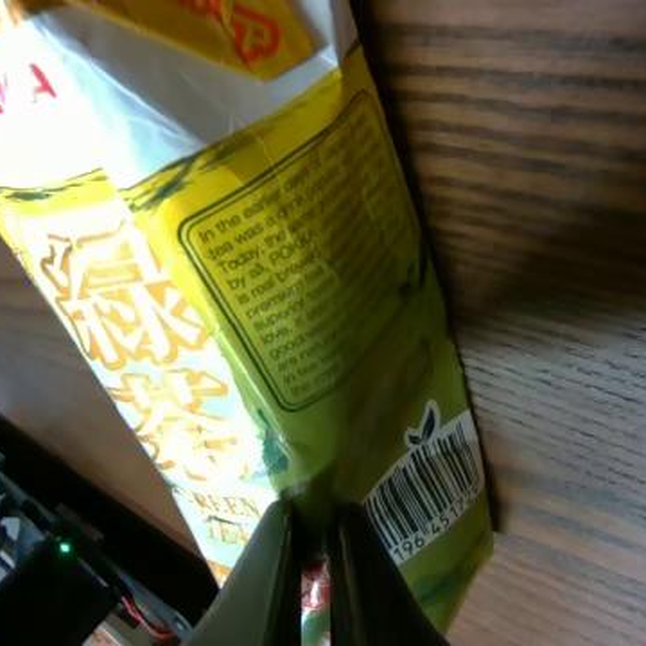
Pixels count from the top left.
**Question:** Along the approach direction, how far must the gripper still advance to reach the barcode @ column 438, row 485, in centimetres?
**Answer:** 1.4 cm.

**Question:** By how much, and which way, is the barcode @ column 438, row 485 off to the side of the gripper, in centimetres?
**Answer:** 2.3 cm to the right.

